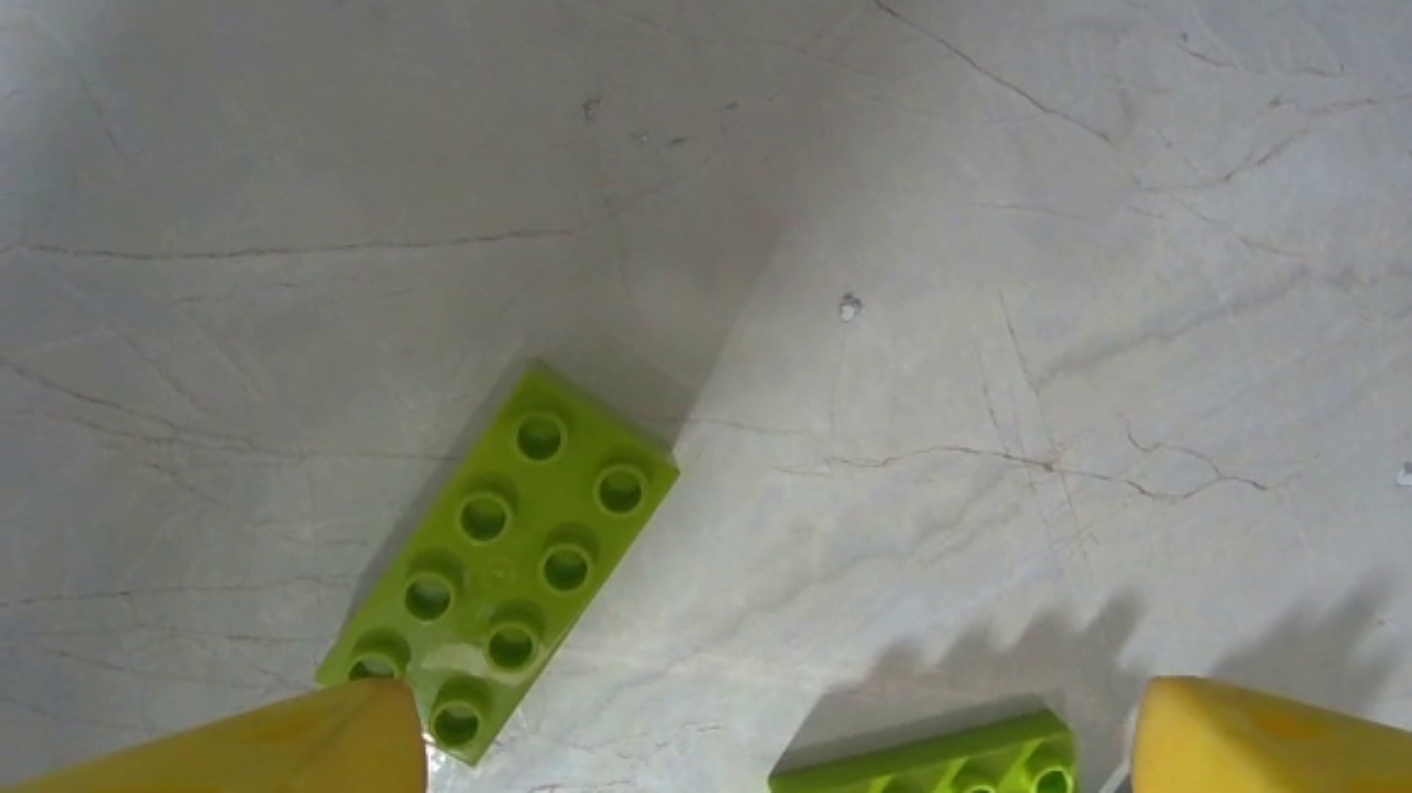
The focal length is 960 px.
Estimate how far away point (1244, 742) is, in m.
0.08
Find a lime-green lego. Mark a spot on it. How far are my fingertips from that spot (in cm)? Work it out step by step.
Where the fingertips would meet: at (777, 731), depth ≈ 9.3 cm
Lime-green lego: at (556, 488), depth ≈ 16.2 cm
Forward = object depth − fingertip depth = 16.2 − 9.3 = 6.9 cm
Right of the fingertips ≈ -3.7 cm
Down from the fingertips ≈ -1.5 cm
Straight-line distance = √(forward² + right² + down²) = √(6.9² + (-3.7)² + (-1.5)²) = 8.0 cm
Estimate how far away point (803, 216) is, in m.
0.18
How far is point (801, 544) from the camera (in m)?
0.19
